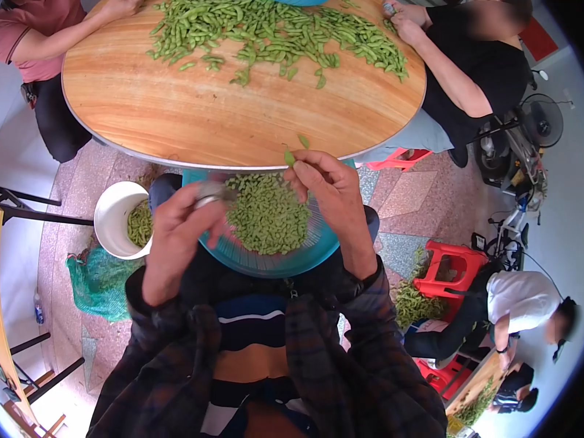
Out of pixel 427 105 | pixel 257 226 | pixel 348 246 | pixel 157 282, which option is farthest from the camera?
pixel 427 105

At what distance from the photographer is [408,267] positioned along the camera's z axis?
4.296 ft

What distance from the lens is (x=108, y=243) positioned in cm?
65.3

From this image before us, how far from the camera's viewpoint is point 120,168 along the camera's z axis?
36.35 inches

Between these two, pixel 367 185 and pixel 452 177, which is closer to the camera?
pixel 367 185

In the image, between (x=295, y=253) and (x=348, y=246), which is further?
(x=295, y=253)

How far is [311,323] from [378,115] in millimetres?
427

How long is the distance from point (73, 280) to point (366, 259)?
126.5cm

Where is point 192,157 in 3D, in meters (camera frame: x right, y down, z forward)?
(-0.158, -0.098, 0.324)

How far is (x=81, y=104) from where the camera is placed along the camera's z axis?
0.261 metres

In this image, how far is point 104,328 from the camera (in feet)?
2.782

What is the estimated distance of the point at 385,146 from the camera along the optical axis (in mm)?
766

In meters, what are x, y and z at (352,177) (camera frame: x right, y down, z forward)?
(0.077, -0.052, 0.275)

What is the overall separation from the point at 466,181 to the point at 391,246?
1.119 metres

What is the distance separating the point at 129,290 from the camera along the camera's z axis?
237 mm

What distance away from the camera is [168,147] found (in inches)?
12.32

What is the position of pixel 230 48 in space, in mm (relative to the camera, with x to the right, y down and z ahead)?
(-117, -348, 347)

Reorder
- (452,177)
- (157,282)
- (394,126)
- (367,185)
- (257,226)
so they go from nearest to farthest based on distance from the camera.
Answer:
(157,282)
(394,126)
(257,226)
(367,185)
(452,177)

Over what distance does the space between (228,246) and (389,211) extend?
1078 mm

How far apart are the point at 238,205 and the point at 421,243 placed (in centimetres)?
130.0

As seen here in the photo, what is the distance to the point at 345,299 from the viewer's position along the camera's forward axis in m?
0.327

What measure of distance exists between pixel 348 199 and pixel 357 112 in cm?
24.3

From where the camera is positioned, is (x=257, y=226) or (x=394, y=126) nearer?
(x=394, y=126)
